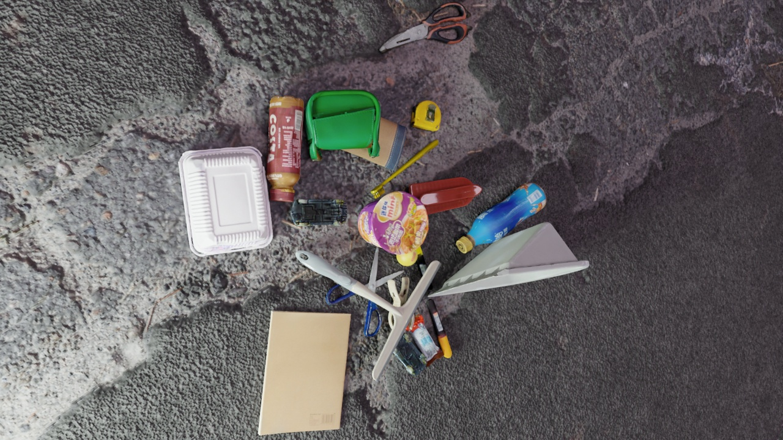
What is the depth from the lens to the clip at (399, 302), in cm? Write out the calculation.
Edges: (391, 279), (393, 328)
Actual span across the line of sight ~ 9.3 cm
Span in pixels = sqrt((393 - 391)**2 + (328 - 279)**2) = 49 px
Focal length ~ 560 px
Depth = focal length * actual span / span in pixels = 560 * 9.3 / 49 = 106.3 cm
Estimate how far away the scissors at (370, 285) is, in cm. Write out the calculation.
Edges: (325, 301), (379, 247)
Actual span across the line of sight ~ 14.1 cm
Span in pixels = sqrt((379 - 325)**2 + (301 - 247)**2) = 76 px
Depth = focal length * actual span / span in pixels = 560 * 14.1 / 76 = 103.9 cm
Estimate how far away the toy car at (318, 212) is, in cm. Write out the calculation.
Edges: (289, 212), (347, 212)
Actual span across the line of sight ~ 10.2 cm
Span in pixels = 347 - 289 = 58 px
Depth = focal length * actual span / span in pixels = 560 * 10.2 / 58 = 98.5 cm
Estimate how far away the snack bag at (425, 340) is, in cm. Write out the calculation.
Edges: (412, 318), (436, 359)
Actual span across the line of sight ~ 9.3 cm
Span in pixels = sqrt((436 - 412)**2 + (359 - 318)**2) = 48 px
Depth = focal length * actual span / span in pixels = 560 * 9.3 / 48 = 108.5 cm
